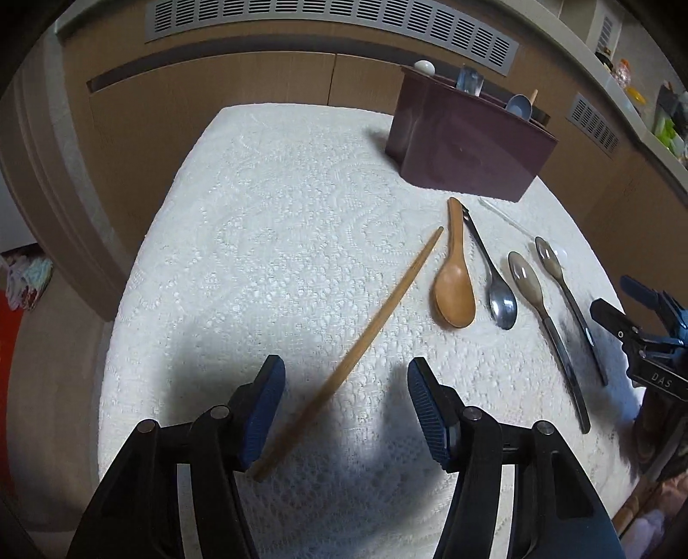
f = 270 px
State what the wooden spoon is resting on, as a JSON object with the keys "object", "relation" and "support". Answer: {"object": "wooden spoon", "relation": "on", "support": "white tablecloth"}
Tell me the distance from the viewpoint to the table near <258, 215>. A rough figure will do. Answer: about 7in
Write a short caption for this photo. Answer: Utensils laid out before a robot gripper
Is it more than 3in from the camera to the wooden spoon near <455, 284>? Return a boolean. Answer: true
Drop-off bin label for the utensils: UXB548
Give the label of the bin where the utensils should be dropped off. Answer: UXB548
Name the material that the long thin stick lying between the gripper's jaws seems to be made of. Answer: Wood
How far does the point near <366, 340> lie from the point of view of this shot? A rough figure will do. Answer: about 5in
